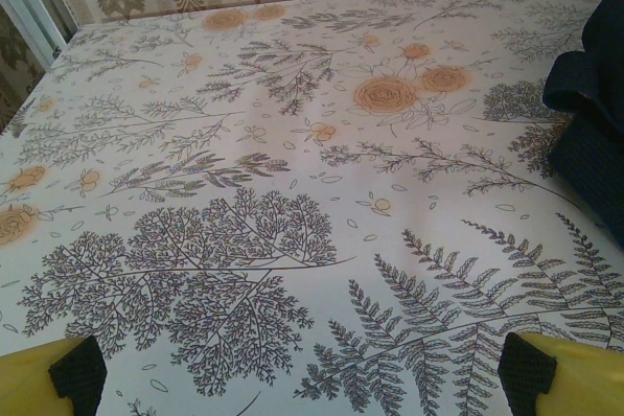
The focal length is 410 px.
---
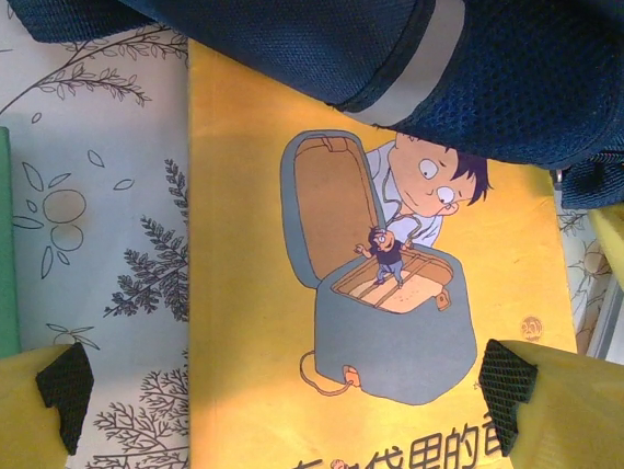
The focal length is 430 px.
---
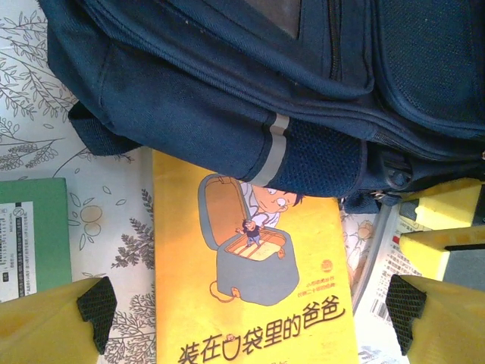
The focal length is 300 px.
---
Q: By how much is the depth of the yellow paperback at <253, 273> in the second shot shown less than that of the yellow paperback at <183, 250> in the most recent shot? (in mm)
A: 58mm.
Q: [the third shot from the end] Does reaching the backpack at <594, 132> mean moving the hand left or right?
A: Right.
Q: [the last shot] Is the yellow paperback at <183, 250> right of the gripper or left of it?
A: Left.
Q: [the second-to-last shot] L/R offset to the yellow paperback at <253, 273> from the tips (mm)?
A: 10mm to the left.
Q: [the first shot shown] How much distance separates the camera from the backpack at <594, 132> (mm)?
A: 184mm.
